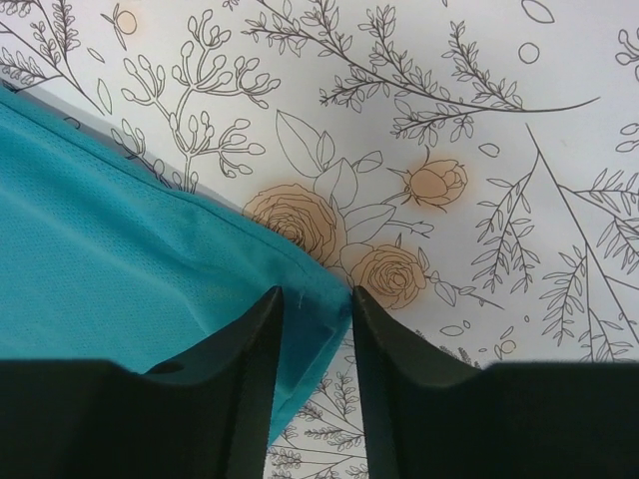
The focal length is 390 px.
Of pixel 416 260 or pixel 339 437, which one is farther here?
pixel 339 437

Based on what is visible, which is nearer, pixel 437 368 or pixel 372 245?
pixel 437 368

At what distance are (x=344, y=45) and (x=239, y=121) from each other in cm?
4.3

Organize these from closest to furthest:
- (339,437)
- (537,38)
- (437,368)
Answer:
(437,368) < (537,38) < (339,437)

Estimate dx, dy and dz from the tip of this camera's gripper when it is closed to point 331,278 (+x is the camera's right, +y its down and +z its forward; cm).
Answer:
(0.6, -0.6, 0.2)

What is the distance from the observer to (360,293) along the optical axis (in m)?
0.135

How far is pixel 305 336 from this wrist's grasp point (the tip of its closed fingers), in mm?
20

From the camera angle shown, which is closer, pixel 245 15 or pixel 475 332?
pixel 245 15

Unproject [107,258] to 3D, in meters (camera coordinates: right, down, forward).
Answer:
(-0.083, 0.006, 0.152)

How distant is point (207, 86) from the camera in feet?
0.434

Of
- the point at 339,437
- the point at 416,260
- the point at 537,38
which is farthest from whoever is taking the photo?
the point at 339,437

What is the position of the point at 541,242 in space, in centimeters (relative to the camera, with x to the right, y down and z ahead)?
(8.0, 0.0, 14.0)

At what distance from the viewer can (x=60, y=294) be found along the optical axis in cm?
16.1

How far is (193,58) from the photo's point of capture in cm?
13.0

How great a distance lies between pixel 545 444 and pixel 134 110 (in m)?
0.150

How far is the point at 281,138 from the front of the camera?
136 mm

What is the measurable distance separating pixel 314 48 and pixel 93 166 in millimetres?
88

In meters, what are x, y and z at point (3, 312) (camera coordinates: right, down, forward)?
(-0.136, 0.030, 0.167)

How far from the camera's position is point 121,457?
0.035 meters

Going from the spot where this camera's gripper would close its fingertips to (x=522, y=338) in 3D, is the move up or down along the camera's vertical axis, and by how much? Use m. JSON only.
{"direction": "down", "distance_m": 0.018}

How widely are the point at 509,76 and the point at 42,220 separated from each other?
174 mm

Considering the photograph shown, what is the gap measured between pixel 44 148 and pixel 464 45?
5.82 inches

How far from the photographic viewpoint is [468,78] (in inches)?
4.88

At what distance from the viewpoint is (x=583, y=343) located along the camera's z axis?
0.498ft

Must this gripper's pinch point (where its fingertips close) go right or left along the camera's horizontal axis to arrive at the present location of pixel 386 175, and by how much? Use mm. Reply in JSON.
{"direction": "right", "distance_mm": 25}

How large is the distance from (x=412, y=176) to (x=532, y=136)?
0.133 ft

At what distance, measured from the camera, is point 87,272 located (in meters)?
0.156
